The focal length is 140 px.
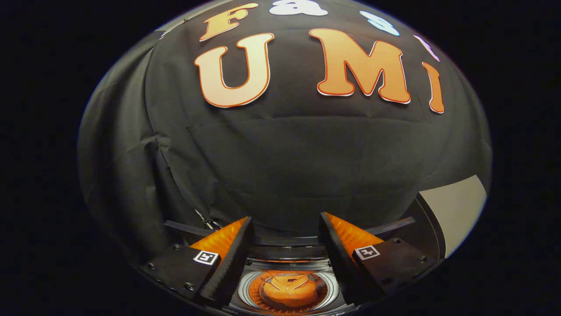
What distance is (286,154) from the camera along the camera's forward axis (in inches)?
19.82

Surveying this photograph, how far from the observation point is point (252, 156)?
1.745 feet

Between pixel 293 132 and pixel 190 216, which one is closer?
pixel 293 132

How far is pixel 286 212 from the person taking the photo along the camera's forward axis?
630 mm

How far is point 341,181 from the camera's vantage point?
20.34 inches

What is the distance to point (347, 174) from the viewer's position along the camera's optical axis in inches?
19.75

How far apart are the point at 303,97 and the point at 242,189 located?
49.1 cm

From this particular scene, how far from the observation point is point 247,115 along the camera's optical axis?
1.518 feet

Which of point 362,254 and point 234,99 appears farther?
point 234,99

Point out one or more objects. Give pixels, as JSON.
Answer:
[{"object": "orange garment", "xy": [289, 289]}, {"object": "washing machine", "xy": [285, 242]}, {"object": "pale grey panel", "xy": [458, 210]}]

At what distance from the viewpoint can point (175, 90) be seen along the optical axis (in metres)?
0.419

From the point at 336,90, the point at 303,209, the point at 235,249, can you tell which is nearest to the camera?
the point at 235,249

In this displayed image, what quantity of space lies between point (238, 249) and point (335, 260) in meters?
0.074

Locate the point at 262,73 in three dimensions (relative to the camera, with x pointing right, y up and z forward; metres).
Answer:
(-0.071, 0.340, 0.383)

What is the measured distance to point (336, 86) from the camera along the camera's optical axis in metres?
0.370

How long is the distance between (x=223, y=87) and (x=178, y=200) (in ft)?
2.113

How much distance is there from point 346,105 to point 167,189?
859 mm

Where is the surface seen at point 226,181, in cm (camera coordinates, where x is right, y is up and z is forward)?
(-26.1, -9.4, 61.2)
